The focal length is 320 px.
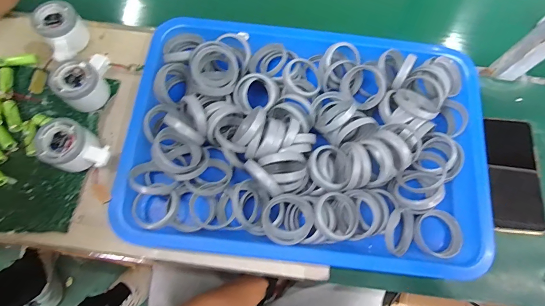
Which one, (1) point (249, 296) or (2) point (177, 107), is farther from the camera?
(1) point (249, 296)

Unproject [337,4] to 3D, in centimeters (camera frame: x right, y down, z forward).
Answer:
(20.6, -47.2, 101.8)

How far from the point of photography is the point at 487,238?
39.9 cm

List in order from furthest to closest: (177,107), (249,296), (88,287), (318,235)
(88,287)
(249,296)
(177,107)
(318,235)

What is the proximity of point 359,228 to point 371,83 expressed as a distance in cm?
21.4

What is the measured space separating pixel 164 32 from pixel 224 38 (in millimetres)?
89

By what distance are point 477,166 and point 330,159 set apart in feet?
0.66

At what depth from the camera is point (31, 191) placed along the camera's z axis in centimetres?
42.8

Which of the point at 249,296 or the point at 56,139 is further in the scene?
the point at 249,296

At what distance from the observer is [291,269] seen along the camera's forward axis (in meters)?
0.41

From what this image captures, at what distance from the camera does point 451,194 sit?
1.459 ft

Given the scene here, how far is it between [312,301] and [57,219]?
40.6cm

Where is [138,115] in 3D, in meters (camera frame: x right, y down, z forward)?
(-0.180, -0.050, 0.430)

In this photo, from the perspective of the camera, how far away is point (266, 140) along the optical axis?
39.2 cm

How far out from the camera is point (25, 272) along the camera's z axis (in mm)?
977

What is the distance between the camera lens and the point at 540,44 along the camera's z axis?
41.7 centimetres

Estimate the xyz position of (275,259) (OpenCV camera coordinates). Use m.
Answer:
(0.004, 0.138, 0.416)

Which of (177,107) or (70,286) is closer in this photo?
(177,107)

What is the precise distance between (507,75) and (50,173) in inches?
26.81

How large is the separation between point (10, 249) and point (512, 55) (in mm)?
1470

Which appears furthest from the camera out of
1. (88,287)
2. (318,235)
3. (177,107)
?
(88,287)

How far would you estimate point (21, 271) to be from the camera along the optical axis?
97.2 centimetres

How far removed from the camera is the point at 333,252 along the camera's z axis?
416 millimetres
